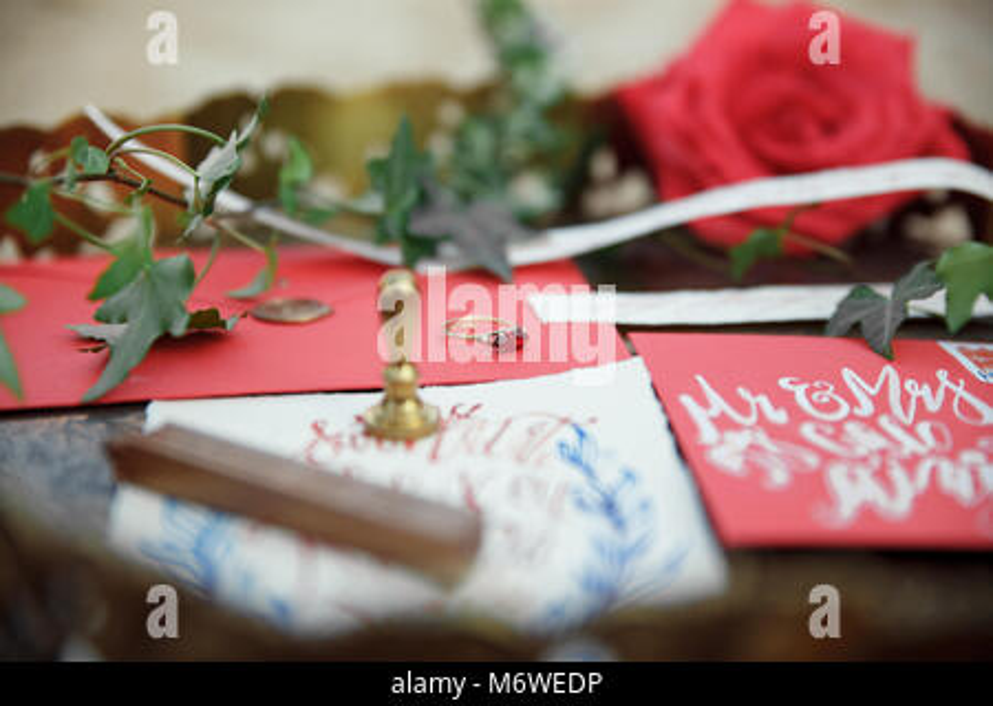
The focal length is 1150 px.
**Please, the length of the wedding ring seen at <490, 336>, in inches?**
About 1.0 inches.

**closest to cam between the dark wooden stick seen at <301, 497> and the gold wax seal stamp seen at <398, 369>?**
Should be the dark wooden stick.

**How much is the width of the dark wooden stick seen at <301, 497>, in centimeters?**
My estimate is 1.5 centimeters.

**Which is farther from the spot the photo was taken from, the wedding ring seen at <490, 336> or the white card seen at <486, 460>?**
I think the wedding ring.

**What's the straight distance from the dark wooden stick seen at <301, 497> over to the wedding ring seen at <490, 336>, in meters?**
Straight line: 0.119 meters.

